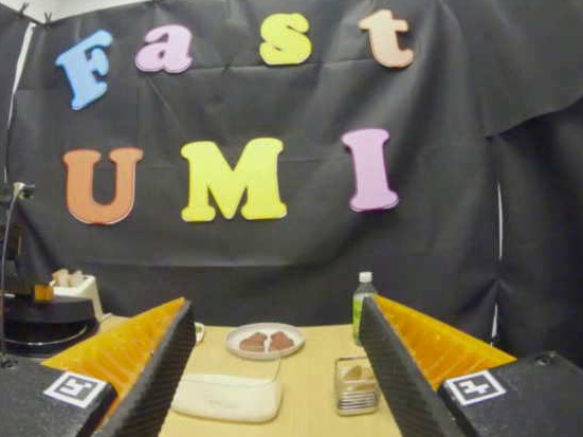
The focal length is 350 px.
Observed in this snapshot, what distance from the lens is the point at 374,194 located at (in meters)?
1.130

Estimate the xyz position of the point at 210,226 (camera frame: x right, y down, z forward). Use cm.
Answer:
(-28.0, 3.8, 115.3)

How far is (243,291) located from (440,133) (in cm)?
94.1

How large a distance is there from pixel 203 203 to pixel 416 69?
0.975 metres

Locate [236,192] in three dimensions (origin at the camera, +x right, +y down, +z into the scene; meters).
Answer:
(-0.191, -0.102, 1.165)

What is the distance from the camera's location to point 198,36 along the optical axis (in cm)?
111.9

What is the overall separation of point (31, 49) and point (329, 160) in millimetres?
1338

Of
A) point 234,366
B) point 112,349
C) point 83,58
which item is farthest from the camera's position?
point 83,58

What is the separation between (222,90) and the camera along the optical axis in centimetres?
114.9

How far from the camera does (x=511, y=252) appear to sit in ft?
3.253

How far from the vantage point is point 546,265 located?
0.824 metres

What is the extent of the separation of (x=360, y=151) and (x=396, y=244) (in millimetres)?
385

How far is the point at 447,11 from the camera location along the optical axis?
110.4cm

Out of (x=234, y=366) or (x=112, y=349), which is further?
(x=234, y=366)

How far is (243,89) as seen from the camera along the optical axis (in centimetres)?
115.5

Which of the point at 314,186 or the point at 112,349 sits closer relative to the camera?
the point at 112,349

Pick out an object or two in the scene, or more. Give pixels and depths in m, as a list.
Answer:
- chopstick holder [354,387]: 0.502 m

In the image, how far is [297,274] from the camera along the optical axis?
114.3cm
